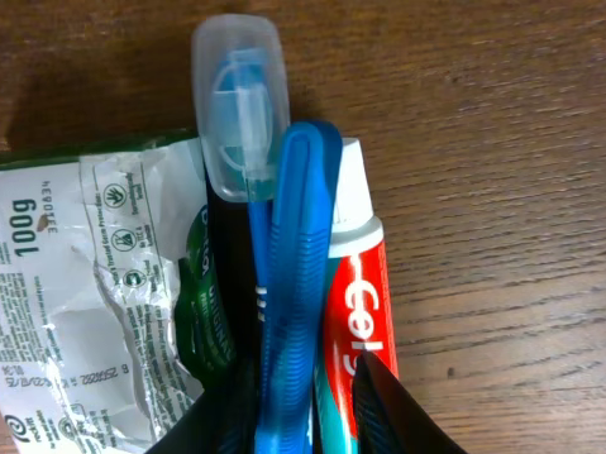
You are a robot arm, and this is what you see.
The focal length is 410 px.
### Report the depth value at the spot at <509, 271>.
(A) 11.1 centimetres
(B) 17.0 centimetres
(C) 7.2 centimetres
(A) 11.1 centimetres

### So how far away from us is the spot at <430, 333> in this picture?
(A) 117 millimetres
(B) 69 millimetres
(A) 117 millimetres

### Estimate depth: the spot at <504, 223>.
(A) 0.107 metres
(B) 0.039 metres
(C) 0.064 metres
(A) 0.107 metres

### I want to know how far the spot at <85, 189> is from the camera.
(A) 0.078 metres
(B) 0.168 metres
(A) 0.078 metres

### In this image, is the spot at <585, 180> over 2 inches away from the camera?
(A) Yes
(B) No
(A) Yes

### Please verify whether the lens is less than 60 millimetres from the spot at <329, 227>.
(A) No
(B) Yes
(A) No

